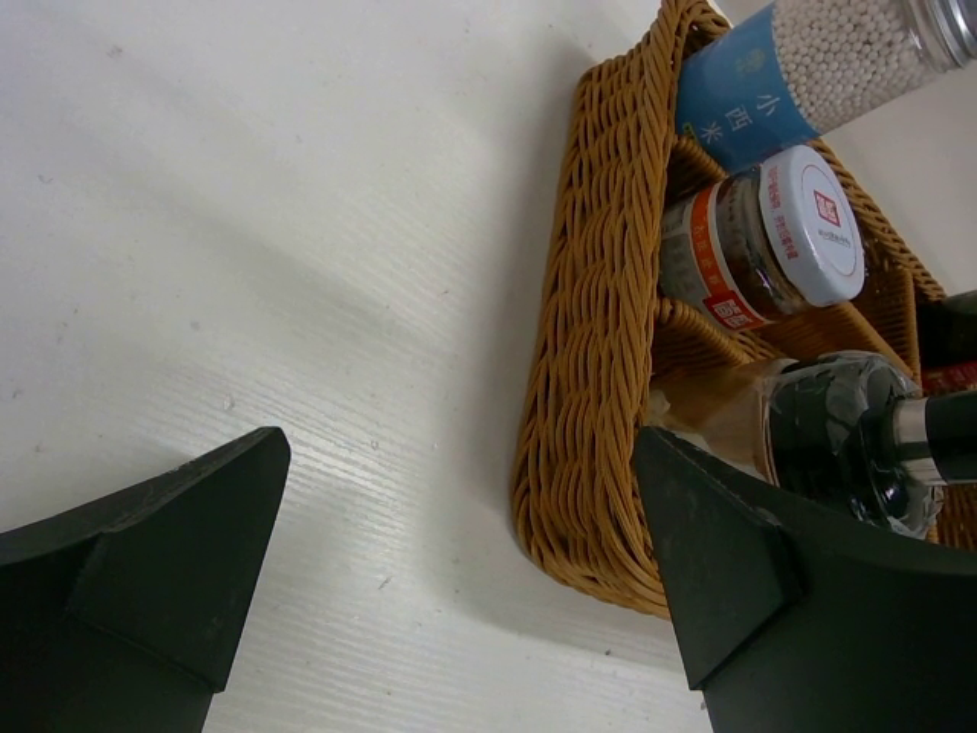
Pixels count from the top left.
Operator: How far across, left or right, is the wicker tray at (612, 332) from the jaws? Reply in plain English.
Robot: 0.053 metres to the right to line up with the wicker tray.
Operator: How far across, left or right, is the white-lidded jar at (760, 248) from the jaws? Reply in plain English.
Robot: 0.107 metres to the right to line up with the white-lidded jar at (760, 248).
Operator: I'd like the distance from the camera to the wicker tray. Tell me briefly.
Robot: I'd estimate 0.211 metres.
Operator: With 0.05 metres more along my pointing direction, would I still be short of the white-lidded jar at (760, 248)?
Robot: Yes
